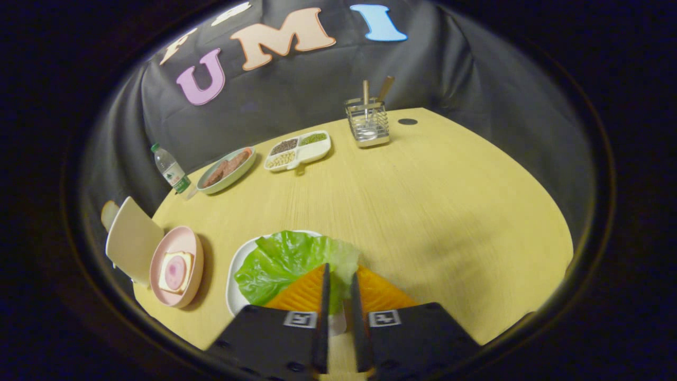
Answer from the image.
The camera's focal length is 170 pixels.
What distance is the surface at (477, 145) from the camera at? About 28.7 cm.
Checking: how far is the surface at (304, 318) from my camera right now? Estimated at 6.1 cm.
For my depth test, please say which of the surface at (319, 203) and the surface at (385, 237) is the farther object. The surface at (319, 203), it's more distant.
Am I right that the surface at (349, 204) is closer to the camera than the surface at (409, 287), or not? Nope
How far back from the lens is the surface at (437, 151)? Looks like 29.7 cm.
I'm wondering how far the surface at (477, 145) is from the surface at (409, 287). Approximately 36.8 cm.
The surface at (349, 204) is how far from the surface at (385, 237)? Looks like 8.0 cm.
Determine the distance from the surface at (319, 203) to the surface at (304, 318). I'd say 20.7 cm.
